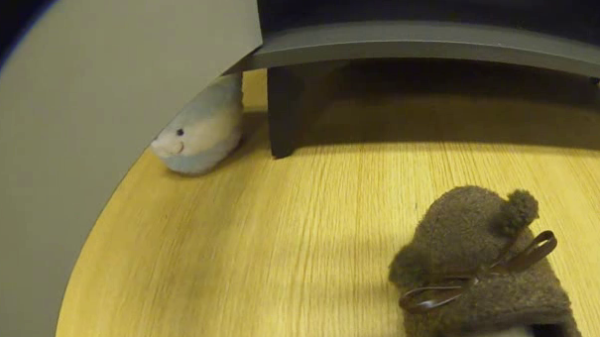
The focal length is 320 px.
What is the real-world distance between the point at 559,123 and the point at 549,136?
0.043 metres

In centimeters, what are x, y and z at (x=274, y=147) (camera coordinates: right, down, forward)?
(-2.6, -2.4, 31.5)

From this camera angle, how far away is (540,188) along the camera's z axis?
21.3 cm

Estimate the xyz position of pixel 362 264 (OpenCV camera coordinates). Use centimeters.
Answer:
(4.1, 7.3, 20.3)

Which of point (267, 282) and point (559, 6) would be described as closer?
point (267, 282)

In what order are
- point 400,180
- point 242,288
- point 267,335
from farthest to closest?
point 400,180, point 242,288, point 267,335

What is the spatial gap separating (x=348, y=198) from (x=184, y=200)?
0.554ft

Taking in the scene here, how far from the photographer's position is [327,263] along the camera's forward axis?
21.1 cm

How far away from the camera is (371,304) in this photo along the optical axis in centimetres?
17.7

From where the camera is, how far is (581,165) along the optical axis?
22.2 cm

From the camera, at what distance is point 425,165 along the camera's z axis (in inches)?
10.49

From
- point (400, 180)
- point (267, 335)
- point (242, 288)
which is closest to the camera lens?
point (267, 335)

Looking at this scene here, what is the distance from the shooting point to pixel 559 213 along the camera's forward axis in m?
0.187

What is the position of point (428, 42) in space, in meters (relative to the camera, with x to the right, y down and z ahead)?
(0.078, -0.104, 0.193)

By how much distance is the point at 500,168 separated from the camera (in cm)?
24.3

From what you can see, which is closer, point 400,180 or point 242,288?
point 242,288

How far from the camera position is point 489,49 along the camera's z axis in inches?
7.21

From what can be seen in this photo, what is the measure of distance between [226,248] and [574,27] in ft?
1.500

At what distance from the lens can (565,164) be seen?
9.00 inches

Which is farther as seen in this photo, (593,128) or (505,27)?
(593,128)

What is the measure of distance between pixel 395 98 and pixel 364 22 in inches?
5.78

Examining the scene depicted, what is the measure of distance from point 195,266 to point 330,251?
0.115m

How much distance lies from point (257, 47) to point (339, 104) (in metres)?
0.170
